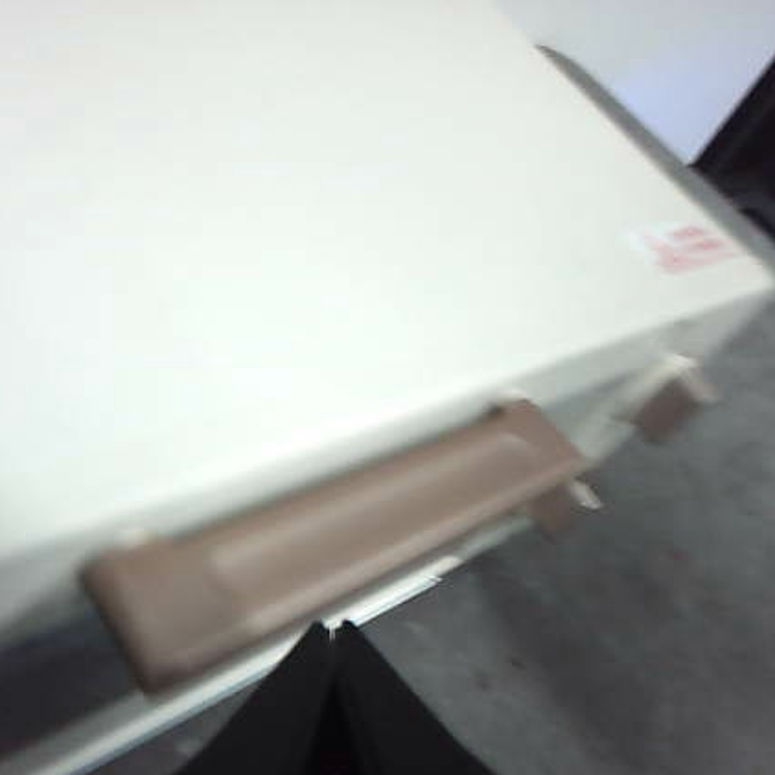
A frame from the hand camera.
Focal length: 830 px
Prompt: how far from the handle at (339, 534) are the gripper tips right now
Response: It measures 6.0 cm.

